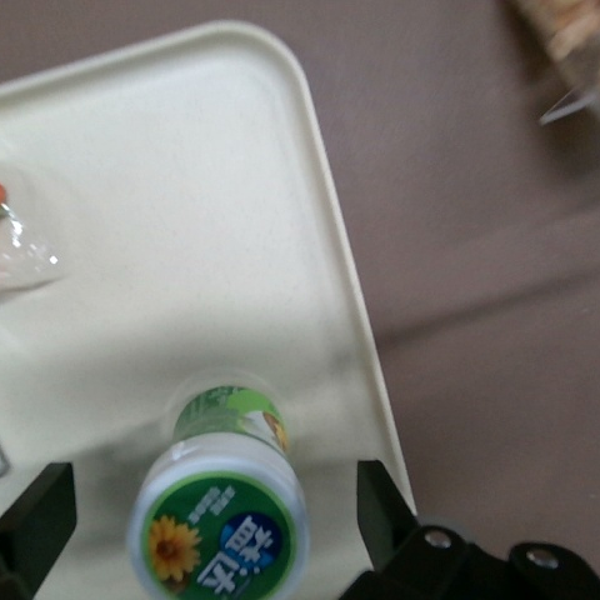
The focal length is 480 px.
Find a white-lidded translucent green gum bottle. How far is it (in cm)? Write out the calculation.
Pixel: (218, 530)
Edges: (140, 493), (301, 493)
Apparent span = 301 - 140 = 161 px
True span ≈ 4.7 cm
Depth = focal length × true span / apparent span = 480 × 4.7 / 161 = 14.0 cm
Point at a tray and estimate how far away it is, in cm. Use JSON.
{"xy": [201, 240], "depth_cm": 21.3}
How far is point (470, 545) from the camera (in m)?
0.098
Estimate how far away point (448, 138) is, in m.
0.210
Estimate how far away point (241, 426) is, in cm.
16.1
